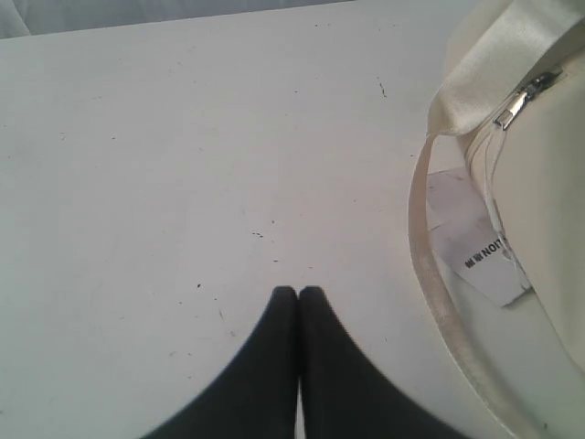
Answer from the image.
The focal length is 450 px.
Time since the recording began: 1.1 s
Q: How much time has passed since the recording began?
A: 1.1 seconds have passed since the recording began.
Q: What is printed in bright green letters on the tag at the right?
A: The letters on the tag are dark, not bright green, and the visible part appears to read "NON".
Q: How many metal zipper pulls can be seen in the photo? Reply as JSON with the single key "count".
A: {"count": 1}
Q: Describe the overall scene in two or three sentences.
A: A pale, mostly bare surface with scattered dark specks fills much of the view. On the right is a cream-coloured fabric item with a zipper and a light printed tag. A dark, pointed two-part gripper reaches in from the bottom centre.
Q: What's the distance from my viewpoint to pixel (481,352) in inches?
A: about 9.0 in
